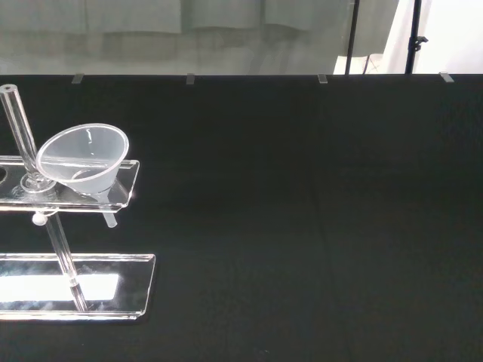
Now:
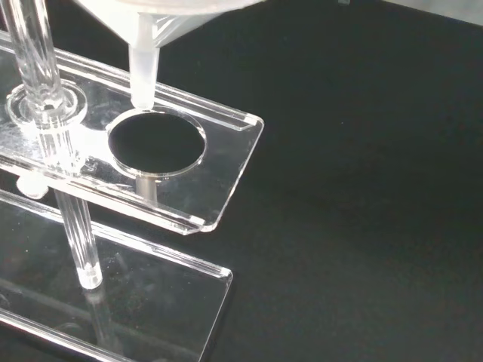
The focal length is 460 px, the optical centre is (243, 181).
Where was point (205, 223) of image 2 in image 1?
[123, 204]
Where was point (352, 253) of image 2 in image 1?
[222, 226]
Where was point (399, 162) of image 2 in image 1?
[242, 170]
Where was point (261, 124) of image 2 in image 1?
[138, 163]
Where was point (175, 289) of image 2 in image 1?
[123, 273]
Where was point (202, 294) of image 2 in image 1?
[140, 271]
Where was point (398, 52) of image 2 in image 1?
[232, 105]
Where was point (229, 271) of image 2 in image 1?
[152, 255]
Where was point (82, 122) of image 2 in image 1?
[57, 182]
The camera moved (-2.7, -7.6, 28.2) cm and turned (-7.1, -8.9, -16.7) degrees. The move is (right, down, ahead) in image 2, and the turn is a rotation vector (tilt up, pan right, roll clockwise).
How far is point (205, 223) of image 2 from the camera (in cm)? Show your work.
Match in image 1: (123, 204)
Lens distortion: small
Without the rotation = (123, 204) rotated by (7.1, 8.9, 16.7) degrees = (202, 123)
Shift in y = 123 − 223 = -100 px
Pixels from centre = 123 − 181 = -58 px
Depth = (focal length × move down − pixels from centre × move ahead) / shift = (460 × (-7.6) − (-58) × 28.2) / (-100) = (-3496 − (-1635.6)) / (-100) = -1860.4 / (-100) = 18.6 cm
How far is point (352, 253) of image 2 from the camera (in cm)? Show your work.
Match in image 1: (222, 226)
Lens distortion: small
Without the rotation = (222, 226) rotated by (7.1, 8.9, 16.7) degrees = (289, 172)
Shift in y = 172 − 253 = -81 px
Pixels from centre = 172 − 181 = -9 px
Depth = (focal length × move down − pixels from centre × move ahead) / shift = (460 × (-7.6) − (-9) × 28.2) / (-81) = (-3496 − (-253.8)) / (-81) = -3242.2 / (-81) = 40.0 cm
